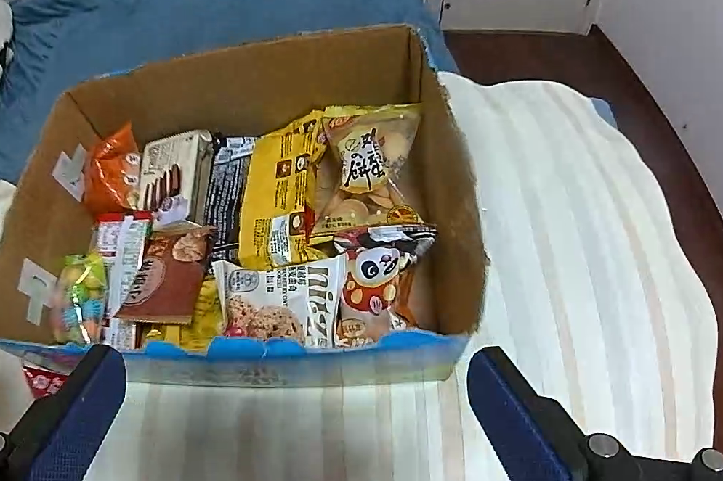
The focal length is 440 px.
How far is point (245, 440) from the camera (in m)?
0.325
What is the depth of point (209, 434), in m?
0.331
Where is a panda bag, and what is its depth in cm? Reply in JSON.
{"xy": [384, 254], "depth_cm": 35.4}
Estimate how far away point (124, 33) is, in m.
1.083
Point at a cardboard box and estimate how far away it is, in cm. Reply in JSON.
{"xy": [239, 91], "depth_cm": 44.9}
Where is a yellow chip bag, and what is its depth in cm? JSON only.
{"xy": [275, 225], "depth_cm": 39.5}
